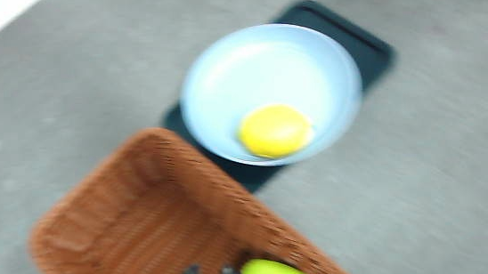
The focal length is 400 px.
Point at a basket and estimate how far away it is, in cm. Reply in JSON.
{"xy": [131, 215], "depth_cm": 47.3}
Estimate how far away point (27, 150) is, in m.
0.560
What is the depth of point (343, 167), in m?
0.452
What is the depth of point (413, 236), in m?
0.407
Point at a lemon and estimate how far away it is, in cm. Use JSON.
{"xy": [275, 131], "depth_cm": 42.5}
